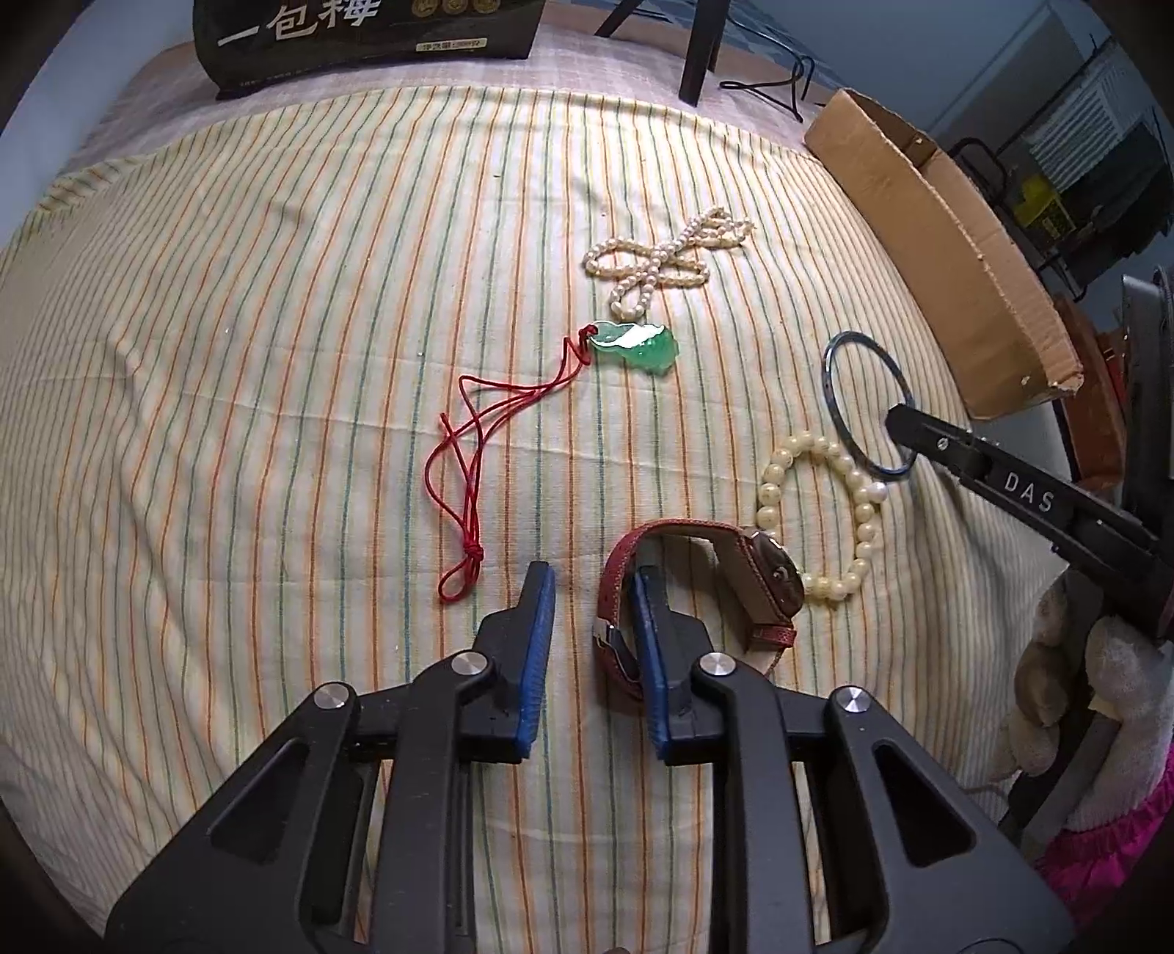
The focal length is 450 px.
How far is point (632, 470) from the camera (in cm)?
13.8
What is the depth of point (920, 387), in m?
0.19
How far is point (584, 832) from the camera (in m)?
0.10
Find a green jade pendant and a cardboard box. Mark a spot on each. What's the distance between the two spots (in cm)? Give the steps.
Green jade pendant: pixel (650, 349), depth ≈ 15.2 cm
Cardboard box: pixel (910, 177), depth ≈ 18.1 cm
Offset in the image plane ≈ 22.2 cm
Depth offset = 18.1 - 15.2 = 2.9 cm
Distance = sqrt(offset in the image plane^2 + depth offset^2) = sqrt(22.2^2 + 2.9^2) = 22.4 cm
